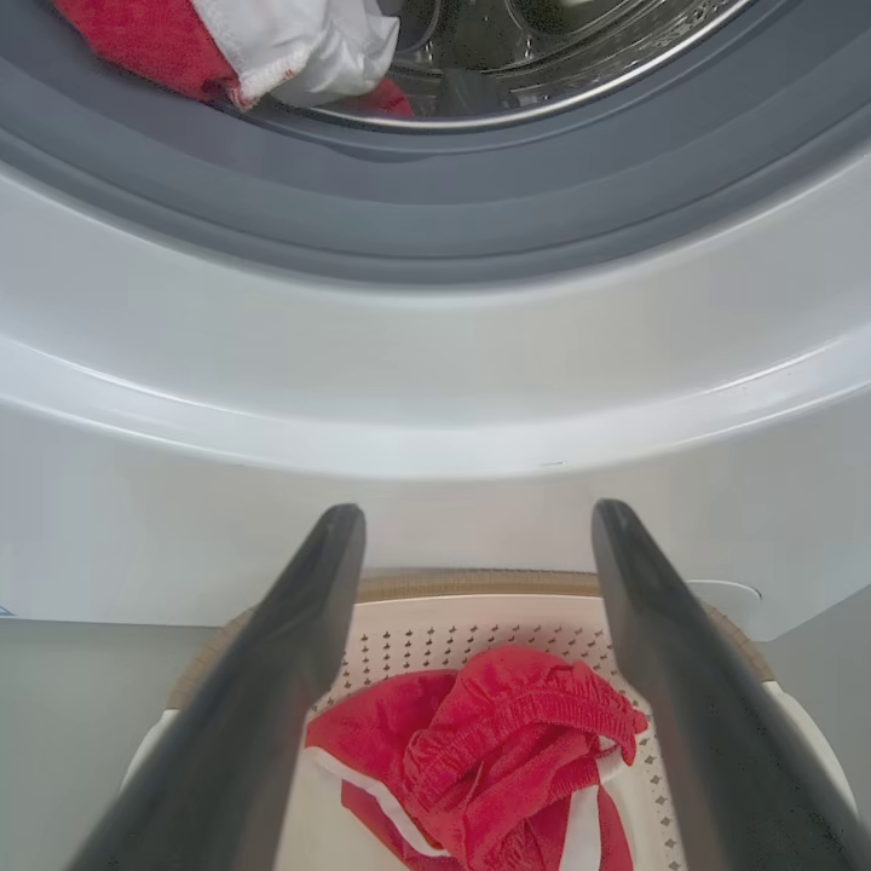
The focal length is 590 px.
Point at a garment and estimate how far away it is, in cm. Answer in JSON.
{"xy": [226, 50], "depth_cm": 17.9}
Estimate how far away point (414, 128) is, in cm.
20.8
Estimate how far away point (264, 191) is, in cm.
16.6
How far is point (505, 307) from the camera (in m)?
0.201
